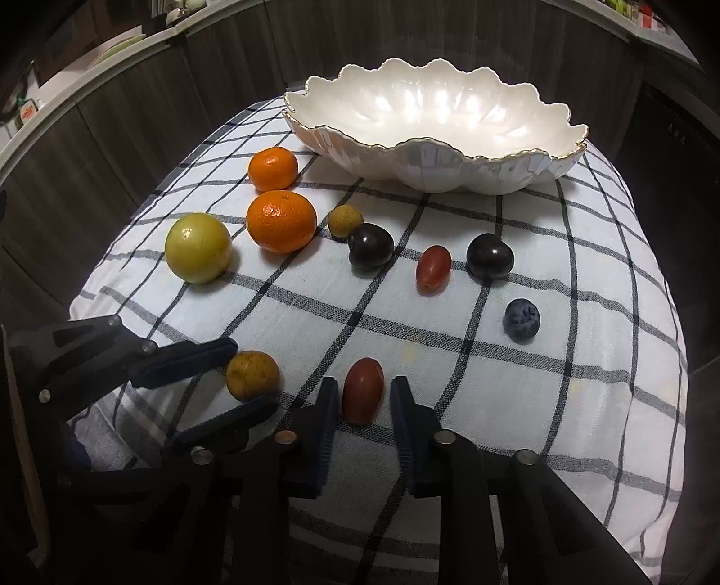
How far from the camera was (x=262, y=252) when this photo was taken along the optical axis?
0.182m

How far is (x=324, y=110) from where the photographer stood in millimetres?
239

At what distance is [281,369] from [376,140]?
0.232 meters

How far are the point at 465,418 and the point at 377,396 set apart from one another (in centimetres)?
4.3

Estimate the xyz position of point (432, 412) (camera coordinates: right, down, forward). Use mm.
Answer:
(25, 37, 94)

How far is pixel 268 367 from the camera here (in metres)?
0.122

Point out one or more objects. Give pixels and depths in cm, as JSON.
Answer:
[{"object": "checked cloth", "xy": [450, 351], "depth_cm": 13.4}, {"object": "blueberry", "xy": [521, 321], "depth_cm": 12.5}, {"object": "empty scalloped white bowl", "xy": [432, 113], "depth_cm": 27.0}, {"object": "green-yellow fruit", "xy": [198, 248], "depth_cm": 14.4}]

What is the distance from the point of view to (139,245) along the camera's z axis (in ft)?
0.690

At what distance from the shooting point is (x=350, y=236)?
16.0cm

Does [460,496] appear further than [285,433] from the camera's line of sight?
No

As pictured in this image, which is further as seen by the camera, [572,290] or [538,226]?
[538,226]

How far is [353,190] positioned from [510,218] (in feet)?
0.411

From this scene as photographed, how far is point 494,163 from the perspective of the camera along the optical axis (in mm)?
126

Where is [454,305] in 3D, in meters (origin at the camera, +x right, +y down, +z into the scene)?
(0.050, -0.002, 0.147)

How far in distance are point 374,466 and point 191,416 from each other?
0.104m

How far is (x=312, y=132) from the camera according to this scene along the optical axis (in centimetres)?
16.3

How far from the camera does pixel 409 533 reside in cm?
9.1
